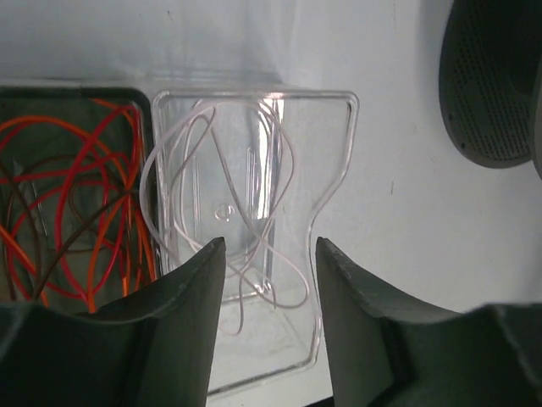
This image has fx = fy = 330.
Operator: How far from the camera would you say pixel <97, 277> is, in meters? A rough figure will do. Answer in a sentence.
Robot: Looking through the camera, pixel <97, 277> is about 0.18 m away.
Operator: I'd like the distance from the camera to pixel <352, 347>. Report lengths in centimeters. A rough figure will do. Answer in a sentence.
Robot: The range from the camera to pixel <352, 347> is 8 cm.
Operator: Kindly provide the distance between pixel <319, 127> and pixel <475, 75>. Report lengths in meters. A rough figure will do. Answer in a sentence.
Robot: The distance from pixel <319, 127> to pixel <475, 75> is 0.12 m.
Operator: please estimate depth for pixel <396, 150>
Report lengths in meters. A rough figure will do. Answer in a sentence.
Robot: Seen from the camera, pixel <396, 150> lies at a depth of 0.24 m.
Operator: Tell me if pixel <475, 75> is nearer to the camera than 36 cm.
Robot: Yes
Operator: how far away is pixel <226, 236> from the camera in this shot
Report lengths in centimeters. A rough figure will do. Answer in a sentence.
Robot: In camera coordinates, pixel <226, 236> has a depth of 21 cm.
